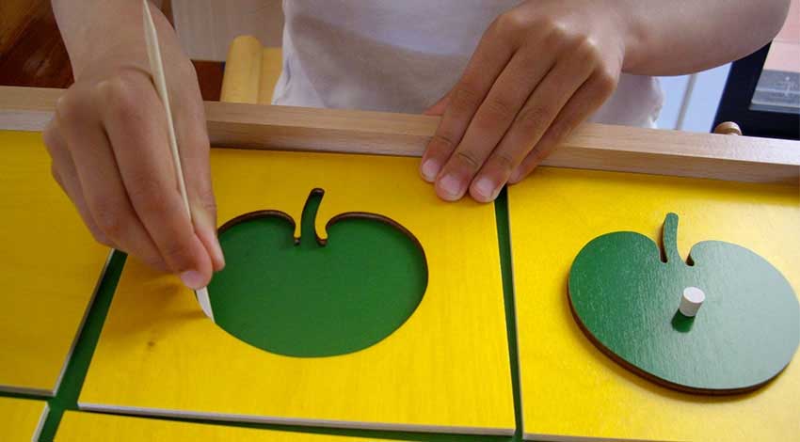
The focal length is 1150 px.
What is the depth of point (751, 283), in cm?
39.9
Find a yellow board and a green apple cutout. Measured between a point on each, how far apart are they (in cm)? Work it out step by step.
Yellow board: at (335, 386), depth: about 36.3 cm
Green apple cutout: at (676, 339), depth: about 37.9 cm
Gap across the image: about 11.3 cm
Depth gap = 37.9 - 36.3 = 1.6 cm
Total distance = sqrt(gap across the image^2 + depth gap^2) = sqrt(11.3^2 + 1.6^2) = 11.4 cm
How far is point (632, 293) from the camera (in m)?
0.393
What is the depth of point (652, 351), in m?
0.375
